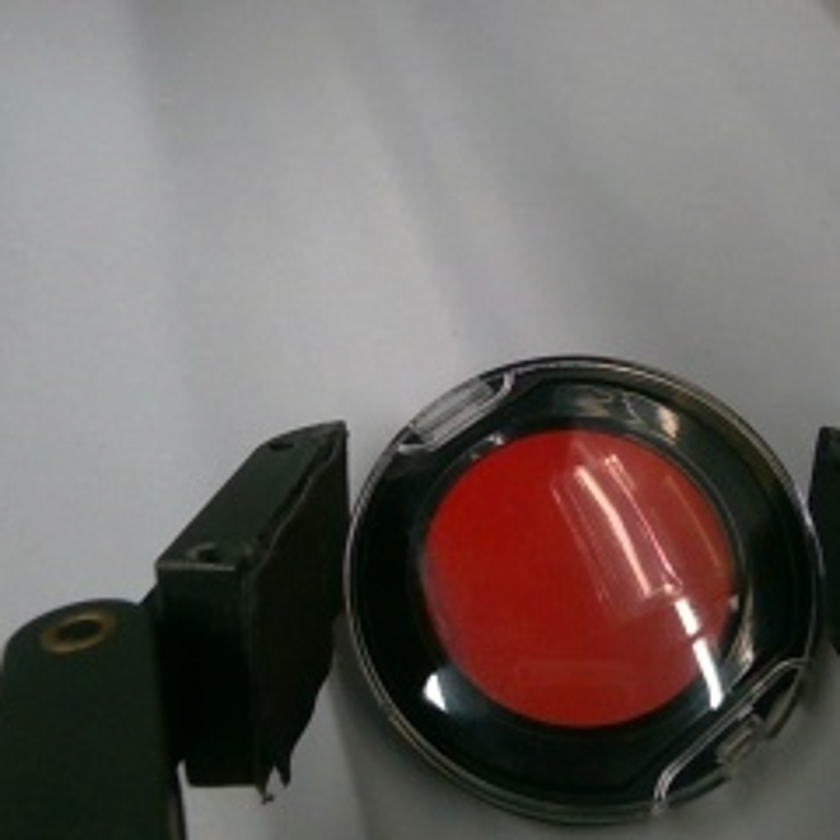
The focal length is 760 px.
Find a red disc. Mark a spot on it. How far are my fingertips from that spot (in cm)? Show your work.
Where the fingertips would meet: pixel (562, 478), depth ≈ 11.2 cm
Red disc: pixel (579, 565), depth ≈ 10.0 cm
Ahead = object depth - fingertip depth = 10.0 - 11.2 = -1.2 cm
Right of the fingertips ≈ 0.1 cm
Down from the fingertips ≈ 1.1 cm
Total distance = √(ahead² + right² + down²) = √((-1.2)² + 0.1² + 1.1²) = 1.6 cm
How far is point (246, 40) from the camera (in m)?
0.163
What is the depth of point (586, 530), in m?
0.102
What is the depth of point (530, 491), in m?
0.105
